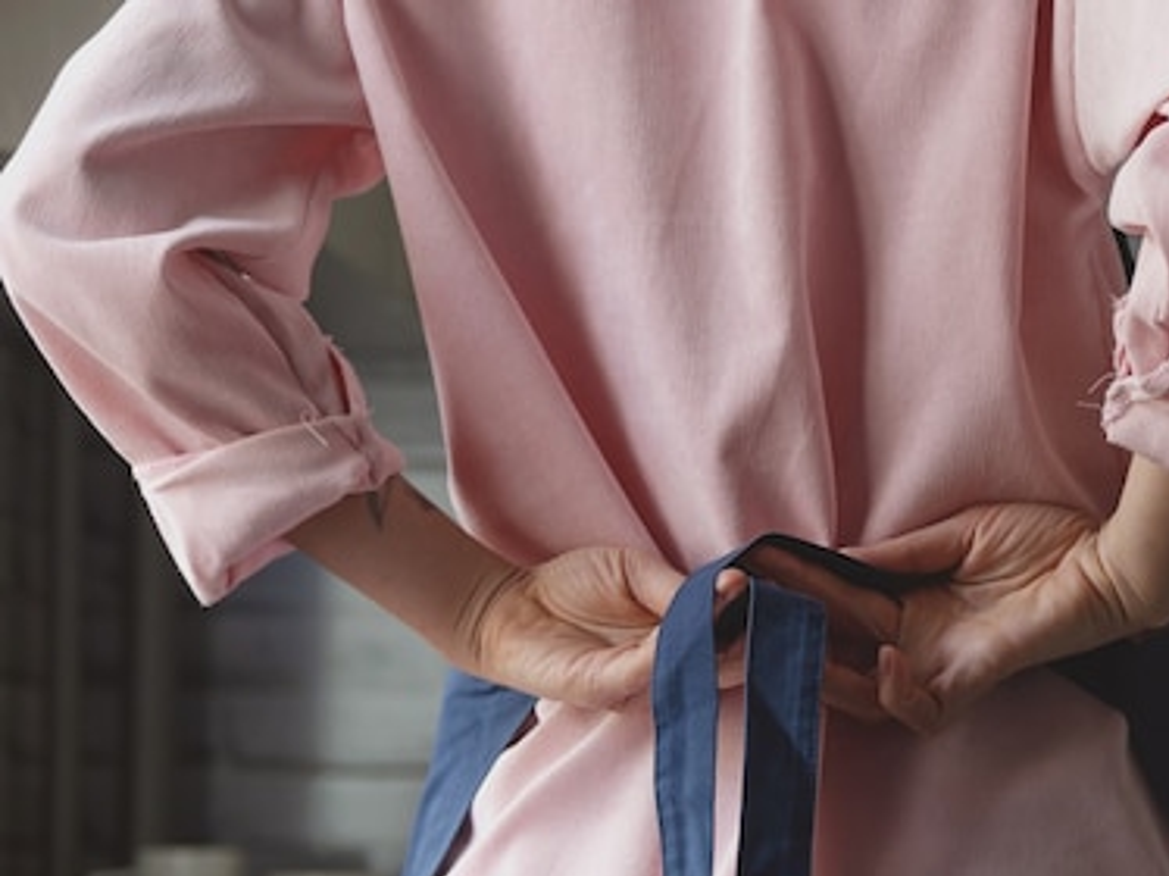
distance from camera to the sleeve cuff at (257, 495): 2.01 metres
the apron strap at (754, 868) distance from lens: 1.93 metres
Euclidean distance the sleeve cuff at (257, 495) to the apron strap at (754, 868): 0.31 metres
